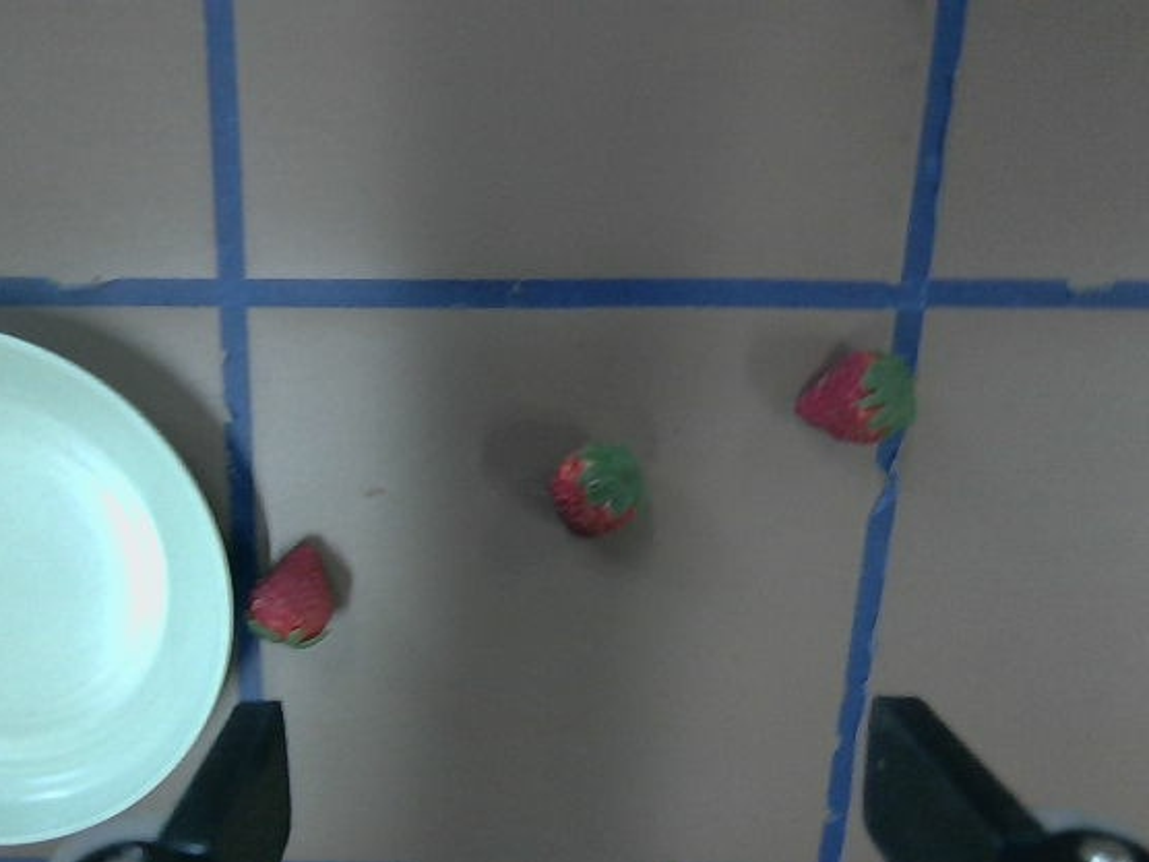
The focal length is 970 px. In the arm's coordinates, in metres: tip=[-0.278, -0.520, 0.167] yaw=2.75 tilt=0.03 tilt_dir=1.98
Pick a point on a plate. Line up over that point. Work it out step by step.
Plate: pixel (29, 588)
Spot straight below the gripper: (535, 475)
Error right in the picture: about -0.191 m
Error up in the picture: about -0.039 m
Picture right, in the arm's axes = (cos(yaw), sin(yaw)) = (cos(2.75), sin(2.75)) = (-0.924, 0.382)
Picture up, in the arm's axes = (-sin(yaw), cos(yaw)) = (-0.382, -0.924)
Move = error right * picture right + error up * picture up = -0.191 * (-0.924, 0.382) + (-0.039) * (-0.382, -0.924) = (0.191, -0.037) m
Goal = tip + move = (-0.278, -0.520) + (0.191, -0.037) = (-0.087, -0.557) m
Distance to move = sqrt(0.191^2 + (-0.037)^2) = 0.195 m
Lined up before moving (within 0.02 m)? 0.195 >= 0.02, so no
